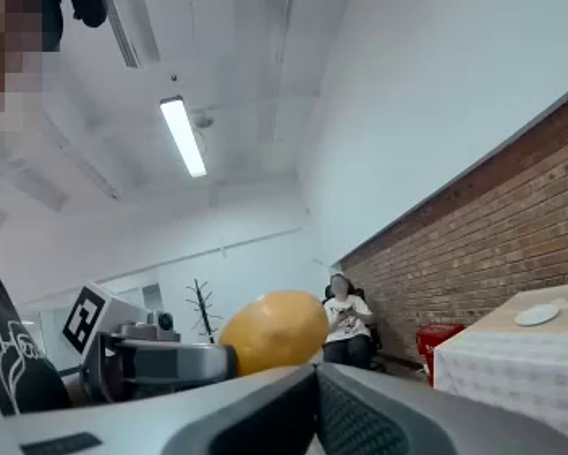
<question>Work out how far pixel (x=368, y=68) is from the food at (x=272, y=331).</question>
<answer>Around 211 cm.</answer>
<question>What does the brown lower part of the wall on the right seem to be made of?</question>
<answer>It seems to be made of bricks.</answer>
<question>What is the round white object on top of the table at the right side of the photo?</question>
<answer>A plate</answer>
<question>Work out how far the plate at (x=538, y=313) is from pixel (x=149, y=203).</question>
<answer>Around 468 cm.</answer>
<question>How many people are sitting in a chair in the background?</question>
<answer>One</answer>
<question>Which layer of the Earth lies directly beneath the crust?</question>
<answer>The mantle</answer>
